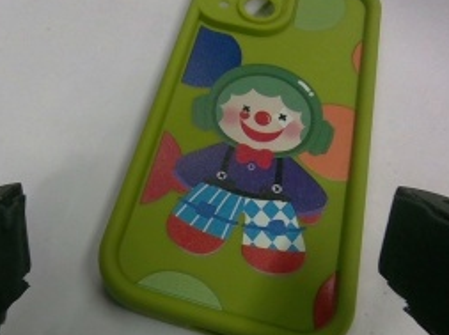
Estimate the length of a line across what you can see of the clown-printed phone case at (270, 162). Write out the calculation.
Physical size ~ 7.5 cm
Edges: (137, 150), (367, 171)
Apparent size = sqrt((367 - 137)**2 + (171 - 150)**2) = 231 px
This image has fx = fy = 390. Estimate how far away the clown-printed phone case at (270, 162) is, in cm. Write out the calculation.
Depth = focal length * physical size / apparent size = 390 * 7.5 / 231 = 12.7 cm
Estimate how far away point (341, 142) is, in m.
0.131
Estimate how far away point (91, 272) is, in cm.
12.4
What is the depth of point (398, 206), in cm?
8.1
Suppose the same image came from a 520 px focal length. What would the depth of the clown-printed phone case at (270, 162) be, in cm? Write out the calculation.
Depth = focal length * physical size / apparent size = 520 * 7.5 / 231 = 16.9 cm
